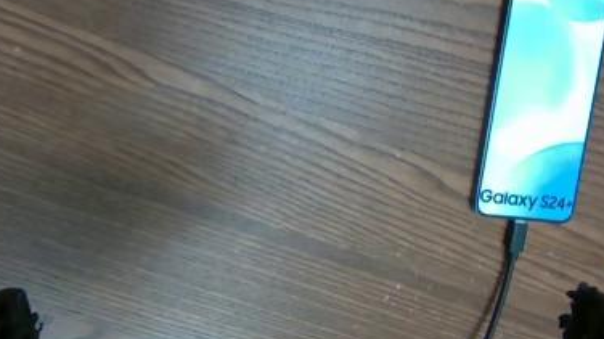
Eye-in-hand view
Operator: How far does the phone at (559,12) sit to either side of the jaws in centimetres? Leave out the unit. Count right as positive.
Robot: 17.7
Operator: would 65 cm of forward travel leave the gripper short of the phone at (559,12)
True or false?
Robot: False
